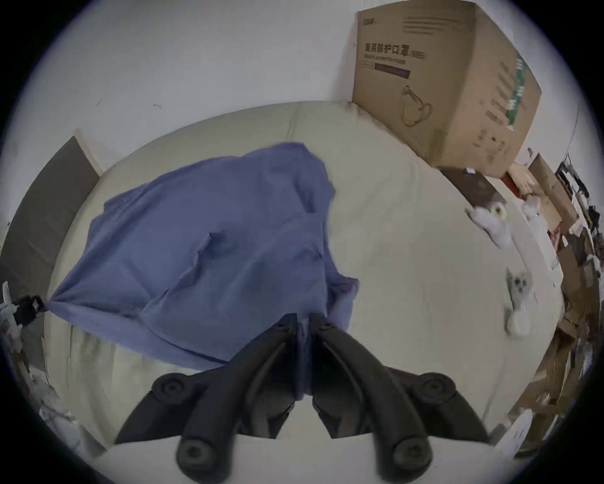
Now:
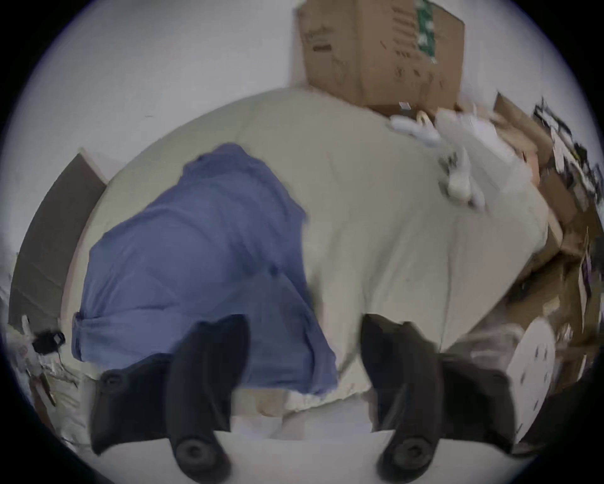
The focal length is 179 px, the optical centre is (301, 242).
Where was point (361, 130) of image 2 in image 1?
[446, 220]
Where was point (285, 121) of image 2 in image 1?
[345, 170]
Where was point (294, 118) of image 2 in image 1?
[357, 167]
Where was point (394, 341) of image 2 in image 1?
on the gripper
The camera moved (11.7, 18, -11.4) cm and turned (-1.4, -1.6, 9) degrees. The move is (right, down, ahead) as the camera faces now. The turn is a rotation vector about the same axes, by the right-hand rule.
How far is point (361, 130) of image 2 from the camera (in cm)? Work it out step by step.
In image 1: (446, 220)
Lens distortion: too large to triangulate
Depth: about 36.2 cm
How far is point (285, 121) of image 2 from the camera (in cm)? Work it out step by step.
In image 1: (345, 170)
Lens distortion: too large to triangulate
Depth: about 43.1 cm
